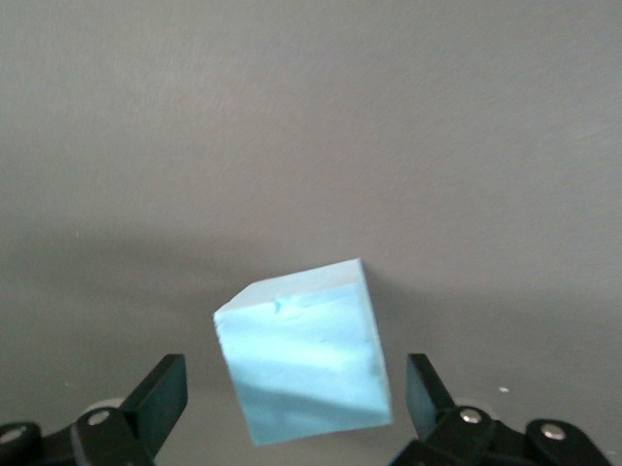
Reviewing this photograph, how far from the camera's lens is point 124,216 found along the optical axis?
0.213m

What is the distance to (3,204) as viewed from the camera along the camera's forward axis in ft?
0.721

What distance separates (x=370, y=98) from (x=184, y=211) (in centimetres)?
11.7

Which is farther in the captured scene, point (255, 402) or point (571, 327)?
point (571, 327)

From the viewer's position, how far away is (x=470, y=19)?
183mm

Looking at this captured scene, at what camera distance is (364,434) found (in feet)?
0.699

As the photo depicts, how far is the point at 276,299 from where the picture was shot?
151mm

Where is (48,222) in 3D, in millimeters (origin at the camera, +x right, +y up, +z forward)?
(-155, 7, 218)

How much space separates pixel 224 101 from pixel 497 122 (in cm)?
14.1

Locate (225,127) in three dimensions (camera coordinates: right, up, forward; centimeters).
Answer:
(-4.7, 5.7, 20.2)

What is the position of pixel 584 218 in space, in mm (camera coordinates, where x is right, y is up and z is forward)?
(137, 8, 188)

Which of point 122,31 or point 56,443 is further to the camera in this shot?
point 122,31

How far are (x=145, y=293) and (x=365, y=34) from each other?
18.6cm

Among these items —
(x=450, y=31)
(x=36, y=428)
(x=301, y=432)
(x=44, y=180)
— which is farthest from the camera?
(x=44, y=180)

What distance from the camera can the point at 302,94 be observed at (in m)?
0.196

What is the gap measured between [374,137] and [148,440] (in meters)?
0.162

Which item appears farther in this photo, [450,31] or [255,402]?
[450,31]

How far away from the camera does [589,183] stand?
186 mm

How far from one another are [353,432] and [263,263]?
110 mm

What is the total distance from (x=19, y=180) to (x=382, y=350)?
0.230 metres

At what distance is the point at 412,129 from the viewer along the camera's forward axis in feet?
0.630

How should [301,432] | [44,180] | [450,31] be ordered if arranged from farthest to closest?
[44,180]
[450,31]
[301,432]

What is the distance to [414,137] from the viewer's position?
0.631 feet
